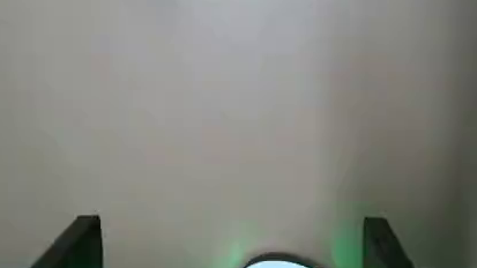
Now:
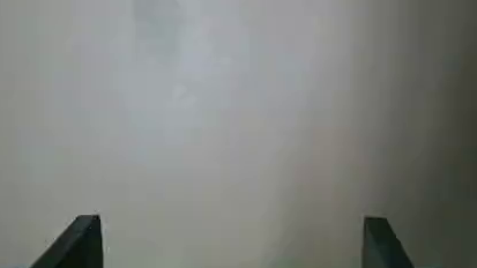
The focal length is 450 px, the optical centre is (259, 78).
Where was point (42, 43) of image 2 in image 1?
[20, 7]
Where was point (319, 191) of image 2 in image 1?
[388, 137]
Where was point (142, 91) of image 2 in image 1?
[147, 46]
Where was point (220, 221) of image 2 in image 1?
[272, 178]
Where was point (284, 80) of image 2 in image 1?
[320, 6]
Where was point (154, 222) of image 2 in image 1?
[200, 184]
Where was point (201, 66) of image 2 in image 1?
[208, 5]
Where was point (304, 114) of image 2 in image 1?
[355, 47]
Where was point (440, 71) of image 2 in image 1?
out of view
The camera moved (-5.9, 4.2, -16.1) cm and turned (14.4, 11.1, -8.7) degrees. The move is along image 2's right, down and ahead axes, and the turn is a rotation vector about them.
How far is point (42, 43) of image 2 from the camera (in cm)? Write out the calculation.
Same point in image 1: (20, 7)
Lens distortion: small
Corrected for the turn = (20, 7) rotated by (-14.4, -11.1, 8.7) degrees = (-93, 72)
Parallax in x = -93 - 42 = -135 px
Pixels from centre = -93 - 259 = -352 px
Depth = (focal length · move right - pixels from centre · move ahead) / parallax = (450 · (-5.9) - (-352) · (-16.1)) / (-135) = (-2655 - 5667.2) / (-135) = -8322.2 / (-135) = 61.6 cm
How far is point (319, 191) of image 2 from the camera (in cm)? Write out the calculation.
Same point in image 1: (388, 137)
Lens distortion: small
Corrected for the turn = (388, 137) rotated by (-14.4, -11.1, 8.7) degrees = (284, 268)
Parallax in y = 268 - 191 = 77 px
Pixels from centre = 268 - 78 = 190 px
Depth = (focal length · move down - pixels from centre · move ahead) / parallax = (450 · 4.2 - 190 · (-16.1)) / 77 = (1890 - (-3059)) / 77 = 4949 / 77 = 64.3 cm
